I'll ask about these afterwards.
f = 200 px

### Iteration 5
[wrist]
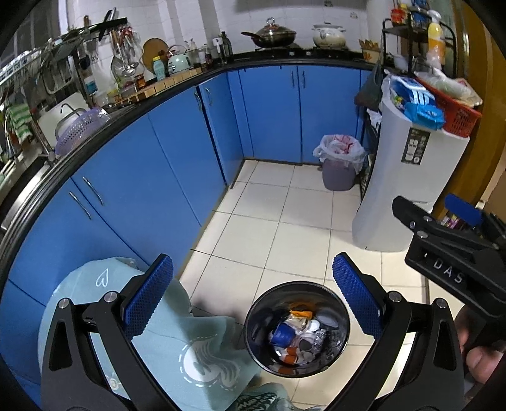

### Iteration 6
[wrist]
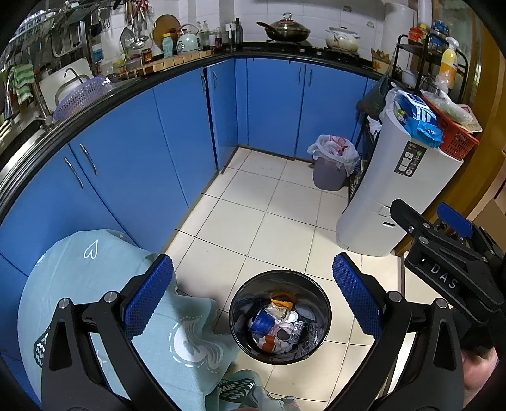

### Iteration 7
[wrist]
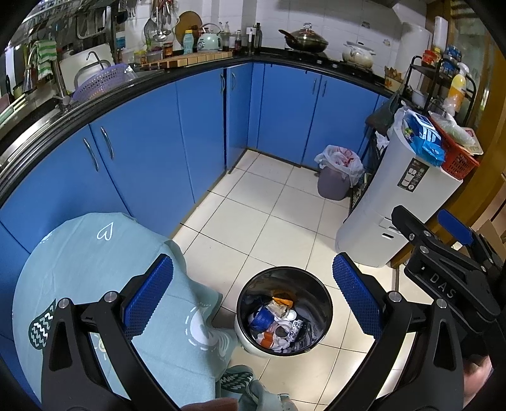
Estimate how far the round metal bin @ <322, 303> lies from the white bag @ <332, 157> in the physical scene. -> 918 millimeters
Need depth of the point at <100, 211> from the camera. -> 491 millimeters
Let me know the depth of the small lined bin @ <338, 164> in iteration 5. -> 1024 millimeters
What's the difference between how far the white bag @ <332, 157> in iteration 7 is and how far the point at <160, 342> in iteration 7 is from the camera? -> 900 millimeters
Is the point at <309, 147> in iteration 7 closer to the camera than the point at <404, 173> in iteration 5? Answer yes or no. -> no
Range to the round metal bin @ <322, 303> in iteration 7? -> 420 millimeters
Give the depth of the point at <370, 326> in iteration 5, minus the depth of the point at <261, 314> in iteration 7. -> -454 millimeters
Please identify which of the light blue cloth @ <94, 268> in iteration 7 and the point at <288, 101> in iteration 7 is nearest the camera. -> the light blue cloth @ <94, 268> in iteration 7
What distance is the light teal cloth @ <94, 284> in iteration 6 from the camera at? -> 247 millimeters
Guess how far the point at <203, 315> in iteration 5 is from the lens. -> 772 millimeters
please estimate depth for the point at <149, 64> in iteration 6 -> 653 millimeters
